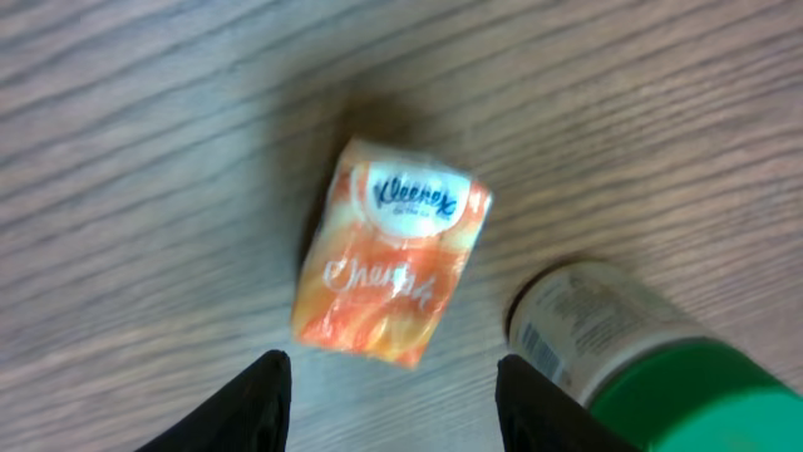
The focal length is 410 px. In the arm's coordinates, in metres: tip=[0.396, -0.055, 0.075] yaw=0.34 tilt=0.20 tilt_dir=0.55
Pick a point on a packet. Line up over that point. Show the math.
Packet: pixel (408, 206)
Spot straight below the gripper: (371, 278)
Error right in the image ≈ 0.012 m
Error up in the image ≈ 0.025 m
Image right, in the arm's axes = (cos(yaw), sin(yaw)) = (cos(0.34), sin(0.34)) = (0.943, 0.333)
Image up, in the arm's axes = (-sin(yaw), cos(yaw)) = (-0.333, 0.943)
Move = error right × image right + error up × image up = 0.012 × (0.943, 0.333) + 0.025 × (-0.333, 0.943) = (0.003, 0.028) m
New position = tip + move = (0.396, -0.055) + (0.003, 0.028) = (0.399, -0.027) m
Length of the move = √(0.003² + 0.028²) = 0.028 m
Lined up before the move (within 0.02 m)? 0.028 ≥ 0.02, so no
